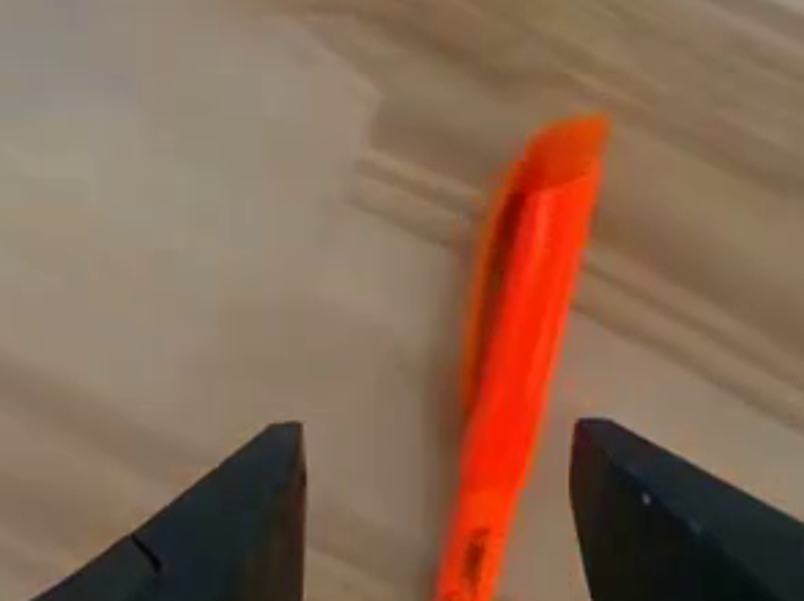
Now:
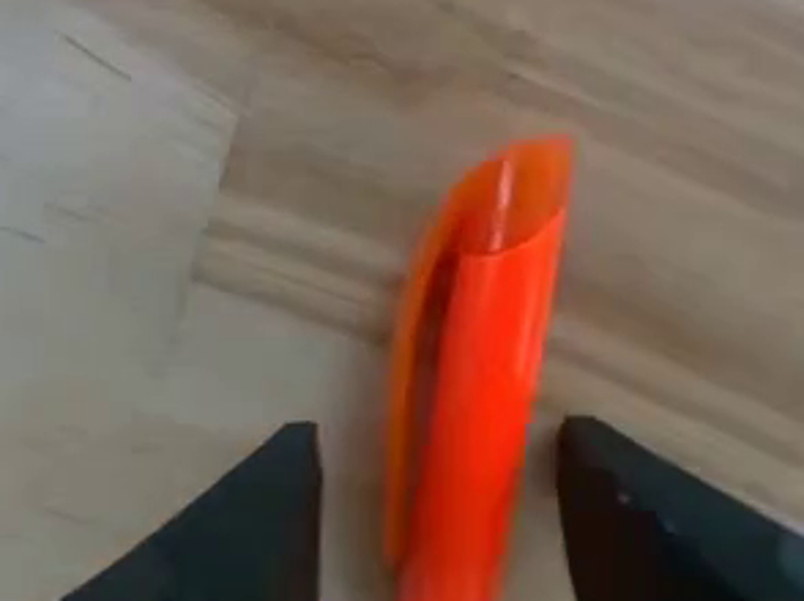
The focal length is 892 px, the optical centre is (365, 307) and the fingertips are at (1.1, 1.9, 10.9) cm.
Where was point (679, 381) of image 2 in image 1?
[682, 300]
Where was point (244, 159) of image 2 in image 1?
[385, 125]
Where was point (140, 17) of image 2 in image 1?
[329, 30]
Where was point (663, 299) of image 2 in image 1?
[672, 240]
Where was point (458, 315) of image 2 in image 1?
[515, 257]
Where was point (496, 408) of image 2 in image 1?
[537, 326]
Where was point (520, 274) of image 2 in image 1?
[562, 228]
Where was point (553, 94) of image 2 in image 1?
[601, 93]
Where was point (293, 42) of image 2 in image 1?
[425, 48]
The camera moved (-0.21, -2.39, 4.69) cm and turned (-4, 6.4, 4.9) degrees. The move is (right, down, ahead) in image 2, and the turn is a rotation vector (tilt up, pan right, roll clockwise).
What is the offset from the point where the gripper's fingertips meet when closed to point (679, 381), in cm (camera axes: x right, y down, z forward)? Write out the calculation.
Match in image 1: (682, 300)
Lens distortion: small
Corrected for the turn = (682, 300) rotated by (4, -6.4, -4.9) degrees = (570, 217)
Parallax in y = 217 - 381 = -164 px
Pixels from centre = 217 - 307 = -90 px
Depth = (focal length * move down - pixels from centre * move ahead) / parallax = (892 * (-2.39) - (-90) * 4.69) / (-164) = (-2131.88 - (-422.1)) / (-164) = -1709.78 / (-164) = 10.4 cm
Right of the camera = (x - centre x) * depth / focal length = (679 - 365) * 10.4 / 892 = 3.7 cm
Down from the camera = (y - centre y) * depth / focal length = (381 - 307) * 10.4 / 892 = 0.9 cm
Offset = (right, down, depth) - fingertips = (3.7, 0.9, 10.4) - (1.1, 1.9, 10.9) = (2.6, -1.0, -0.5) cm
Is that point where the fingertips would close? maybe
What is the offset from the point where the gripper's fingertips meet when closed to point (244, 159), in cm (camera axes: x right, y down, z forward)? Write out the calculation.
Match in image 1: (385, 125)
Lens distortion: small
Corrected for the turn = (385, 125) rotated by (4, -6.4, -4.9) degrees = (266, 61)
Parallax in y = 61 - 159 = -98 px
Pixels from centre = 61 - 307 = -246 px
Depth = (focal length * move down - pixels from centre * move ahead) / parallax = (892 * (-2.39) - (-246) * 4.69) / (-98) = (-2131.88 - (-1153.74)) / (-98) = -978.14 / (-98) = 10.0 cm
Right of the camera = (x - centre x) * depth / focal length = (244 - 365) * 10.0 / 892 = -1.4 cm
Down from the camera = (y - centre y) * depth / focal length = (159 - 307) * 10.0 / 892 = -1.7 cm
Offset = (right, down, depth) - fingertips = (-1.4, -1.7, 10.0) - (1.1, 1.9, 10.9) = (-2.5, -3.6, -0.9) cm
Is that point where the fingertips would close? no
